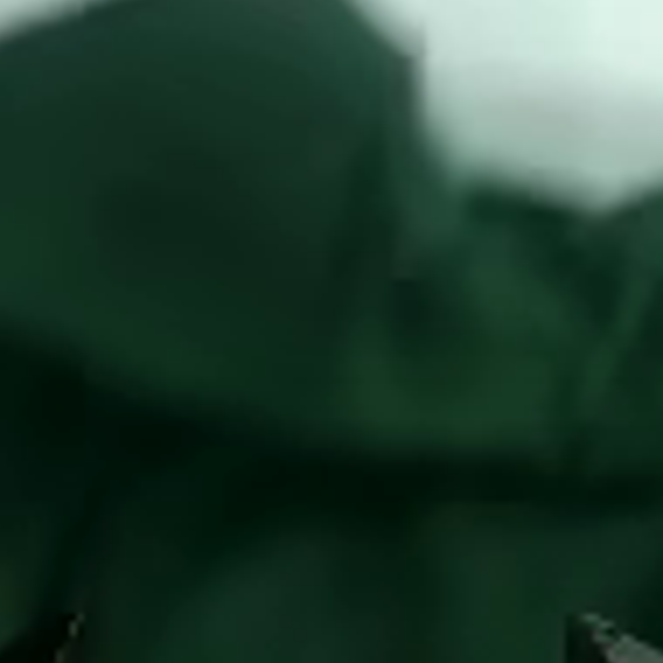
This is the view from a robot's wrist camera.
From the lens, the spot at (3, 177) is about 29.5 cm away.
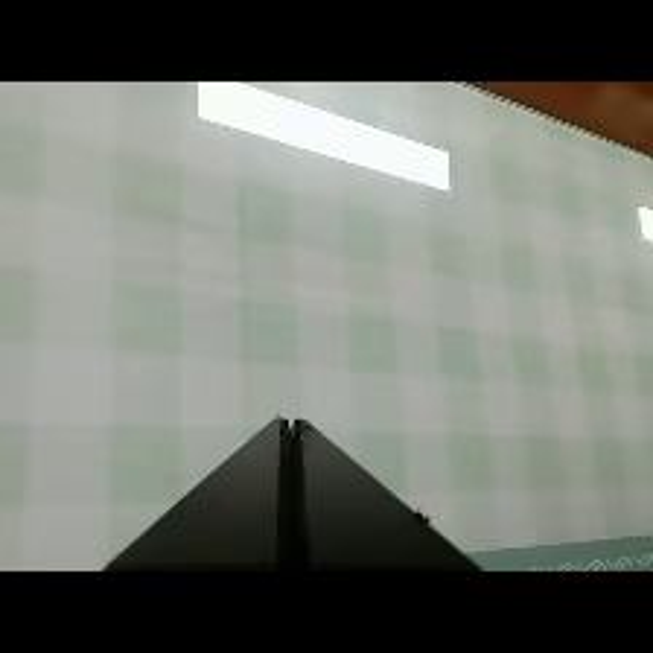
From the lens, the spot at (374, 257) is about 47.4 cm away.
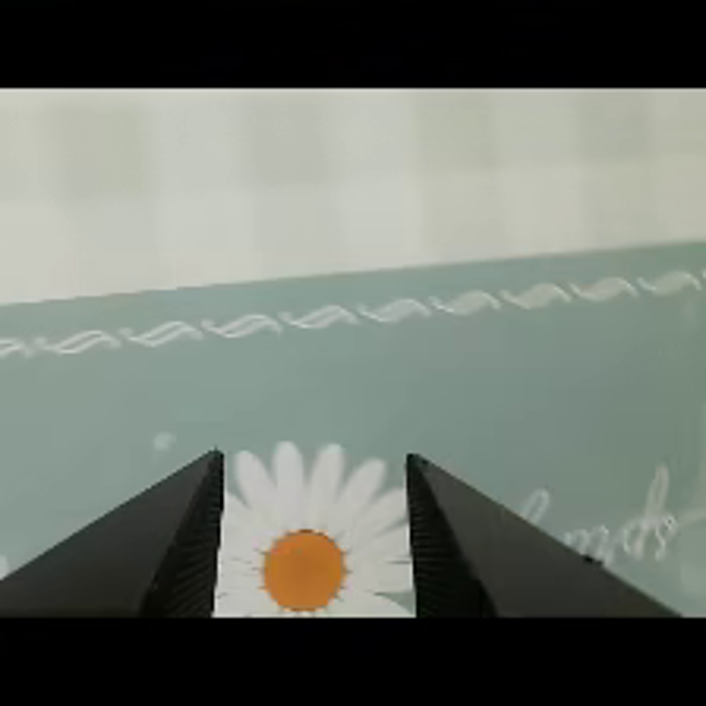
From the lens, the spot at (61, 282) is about 31.4 cm away.
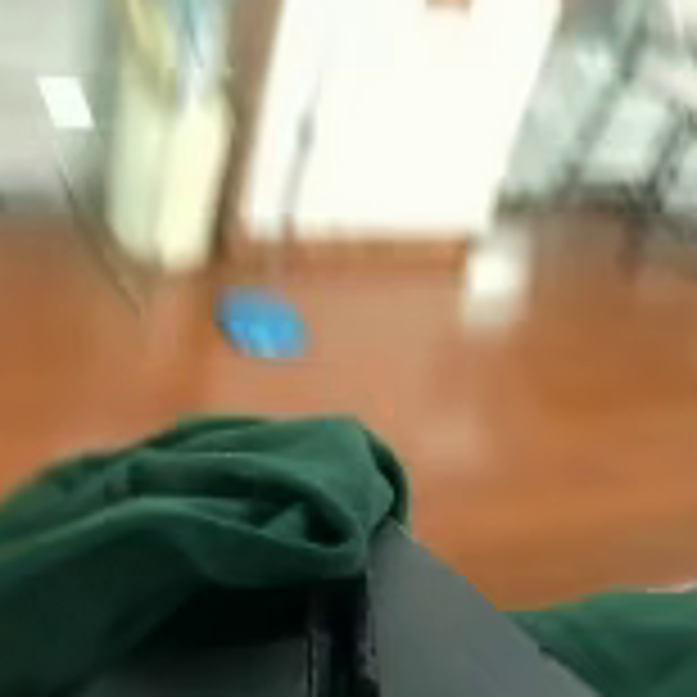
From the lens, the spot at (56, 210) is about 271.3 cm away.
